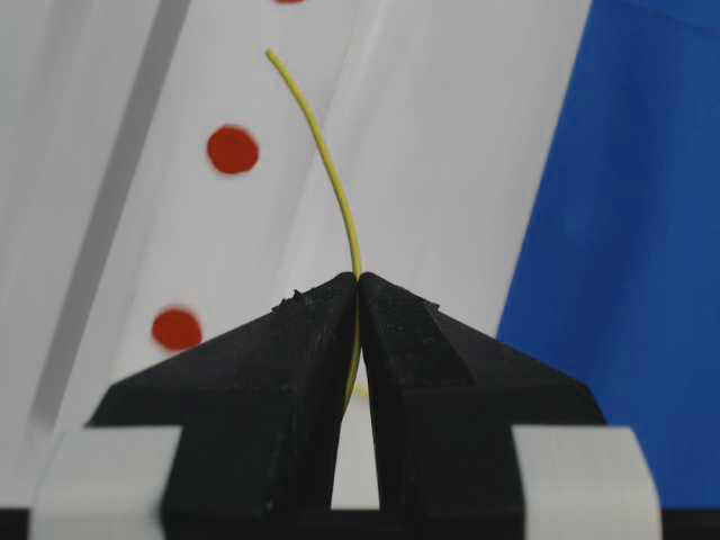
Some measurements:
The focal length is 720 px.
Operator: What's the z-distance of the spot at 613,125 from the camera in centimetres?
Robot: Roughly 28.2 centimetres.
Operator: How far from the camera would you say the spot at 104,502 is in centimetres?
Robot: Roughly 6.4 centimetres.
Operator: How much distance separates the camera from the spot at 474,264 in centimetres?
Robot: Roughly 27.2 centimetres.
